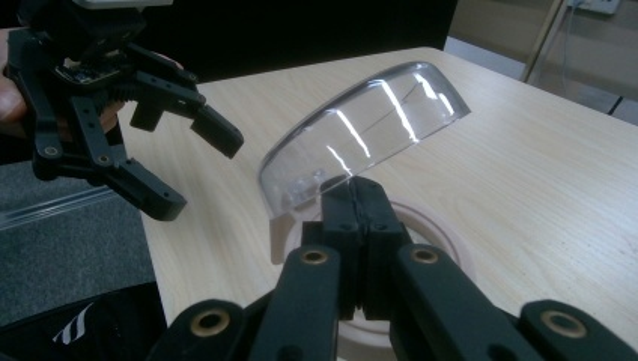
Weighing pixel (65, 112) against pixel (336, 212) for camera distance, the nearer is pixel (336, 212).
The estimated depth of pixel (238, 163) from the camera is 13 in.
The depth at pixel (340, 221) is 3 in.
The estimated depth of pixel (586, 87) from the camera is 55 in.
